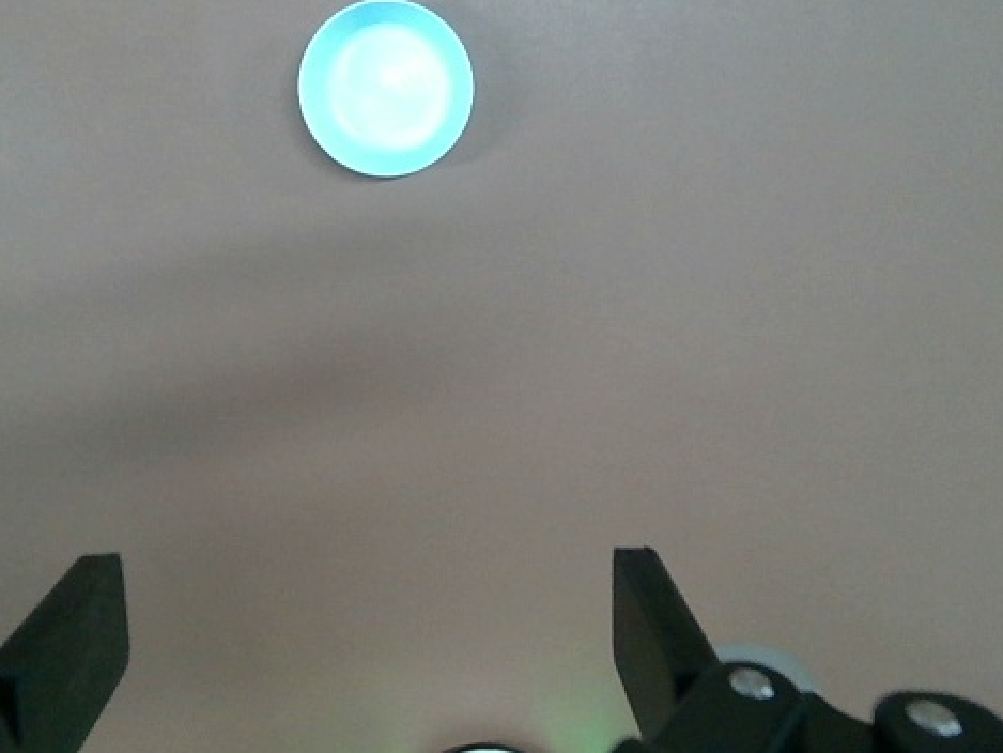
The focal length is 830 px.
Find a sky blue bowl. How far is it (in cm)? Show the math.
Position in the image: (383, 67)
Edge pixels: (323, 25), (448, 150)
Span in the image = sqrt((448 - 323)^2 + (150 - 25)^2) = 177 px
Actual span: about 12.3 cm
Depth = focal length * actual span / span in the image = 830 * 12.3 / 177 = 57.7 cm
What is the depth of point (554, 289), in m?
0.64
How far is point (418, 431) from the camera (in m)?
0.66
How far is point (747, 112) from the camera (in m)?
0.61
